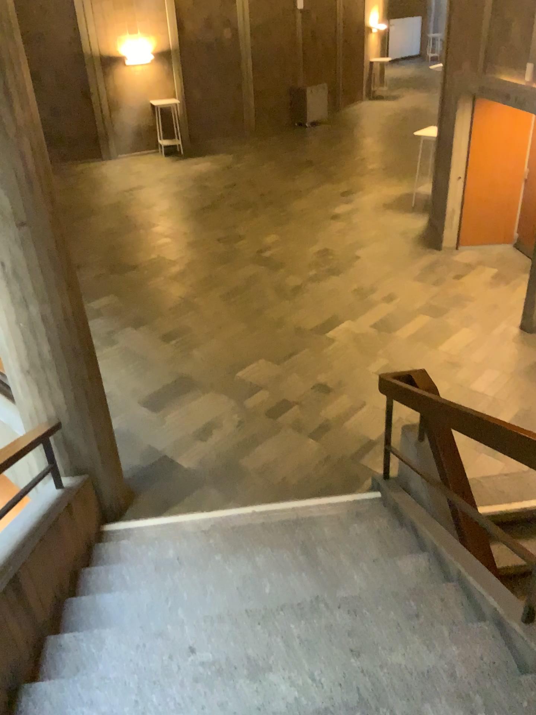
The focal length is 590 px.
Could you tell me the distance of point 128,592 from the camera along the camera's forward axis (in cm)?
312

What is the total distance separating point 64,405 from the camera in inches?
142

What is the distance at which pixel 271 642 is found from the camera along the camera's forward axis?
2.53m

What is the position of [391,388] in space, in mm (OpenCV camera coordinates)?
(755, 234, 3621)

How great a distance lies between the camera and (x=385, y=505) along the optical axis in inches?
157

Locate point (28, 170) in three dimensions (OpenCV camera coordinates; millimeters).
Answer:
(-1196, -897, 2975)

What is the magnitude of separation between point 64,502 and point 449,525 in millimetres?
2167

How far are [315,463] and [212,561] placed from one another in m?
1.50

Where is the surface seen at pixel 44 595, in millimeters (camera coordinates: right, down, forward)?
(-1040, 1147, 2783)

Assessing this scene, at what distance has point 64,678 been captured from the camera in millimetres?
2393

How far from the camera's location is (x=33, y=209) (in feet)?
10.0

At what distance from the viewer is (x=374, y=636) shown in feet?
8.22

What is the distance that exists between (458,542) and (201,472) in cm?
219

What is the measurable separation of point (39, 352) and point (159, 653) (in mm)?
1795

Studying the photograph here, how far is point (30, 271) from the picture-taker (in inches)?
126

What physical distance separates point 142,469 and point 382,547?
2189 millimetres

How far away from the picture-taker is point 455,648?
7.75 ft

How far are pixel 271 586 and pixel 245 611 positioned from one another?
25 cm
